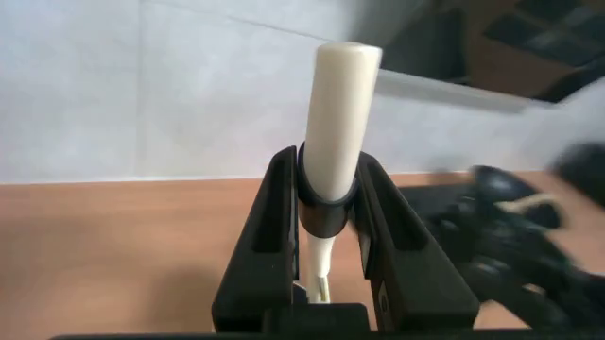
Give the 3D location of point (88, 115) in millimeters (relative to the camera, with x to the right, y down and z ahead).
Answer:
(-398, -105, 570)

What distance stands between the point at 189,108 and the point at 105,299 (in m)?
0.377

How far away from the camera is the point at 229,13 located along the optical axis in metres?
0.542

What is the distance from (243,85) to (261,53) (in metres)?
0.077

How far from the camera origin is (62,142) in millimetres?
587

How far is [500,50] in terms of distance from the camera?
0.711 metres

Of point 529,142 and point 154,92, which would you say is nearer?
point 154,92

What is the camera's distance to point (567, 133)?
133.3cm

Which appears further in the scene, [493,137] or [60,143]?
[493,137]

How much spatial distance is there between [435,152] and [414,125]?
209mm

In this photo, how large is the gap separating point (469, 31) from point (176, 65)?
1.970 feet

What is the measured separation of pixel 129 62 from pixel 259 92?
0.249 m

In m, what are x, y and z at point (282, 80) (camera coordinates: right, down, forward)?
(-0.041, -0.199, 0.670)

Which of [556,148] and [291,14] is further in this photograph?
[556,148]

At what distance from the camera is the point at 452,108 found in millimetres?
949

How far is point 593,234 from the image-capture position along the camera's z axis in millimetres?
1124

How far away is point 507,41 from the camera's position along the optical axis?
2.269 ft

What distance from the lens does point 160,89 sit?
0.585 meters

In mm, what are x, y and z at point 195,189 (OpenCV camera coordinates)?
(-247, 40, 716)

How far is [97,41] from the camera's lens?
1.634ft

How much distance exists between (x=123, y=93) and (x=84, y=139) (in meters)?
0.129
